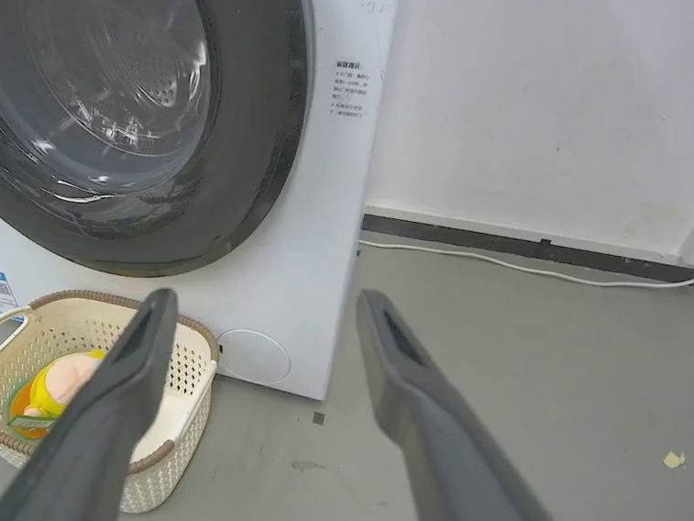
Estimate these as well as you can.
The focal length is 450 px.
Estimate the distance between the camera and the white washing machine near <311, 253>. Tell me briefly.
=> That's 514 mm.
